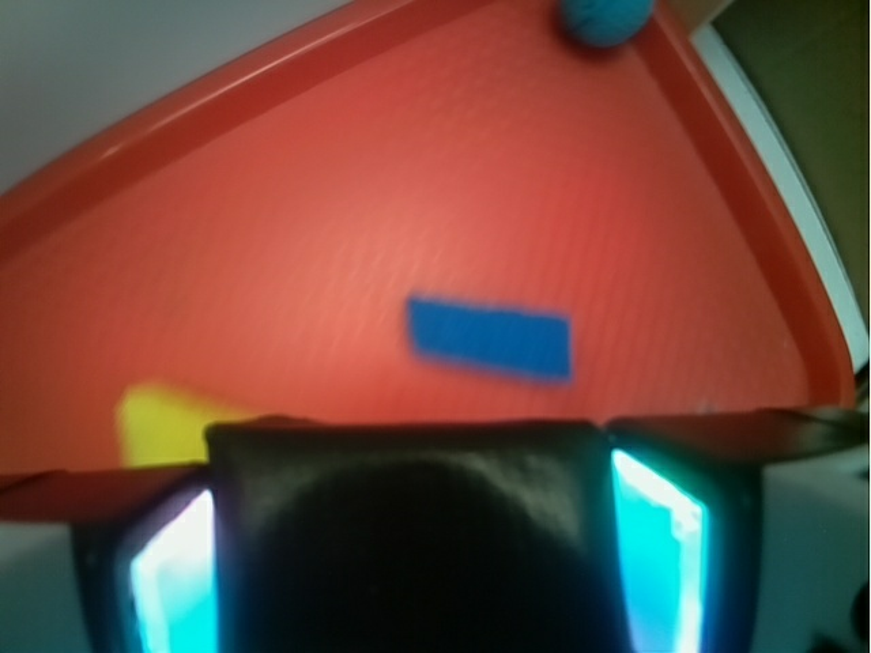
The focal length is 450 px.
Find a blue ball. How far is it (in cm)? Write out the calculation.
Position in the image: (600, 23)
Opposite edges: (565, 23), (644, 23)
Size in pixels = 644 - 565 = 79 px
Physical size ≈ 3.4 cm
Distance from the camera = focal length × physical size / size in pixels = 450 × 3.4 / 79 = 19.4 cm
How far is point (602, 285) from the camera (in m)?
0.208
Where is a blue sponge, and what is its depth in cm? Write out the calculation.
Position in the image: (515, 343)
Opposite edges: (410, 330), (570, 351)
Size in pixels = √((570 - 410)² + (351 - 330)²) = 161 px
Physical size ≈ 6.7 cm
Distance from the camera = focal length × physical size / size in pixels = 450 × 6.7 / 161 = 18.7 cm
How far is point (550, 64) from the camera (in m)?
0.206
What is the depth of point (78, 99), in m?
0.169
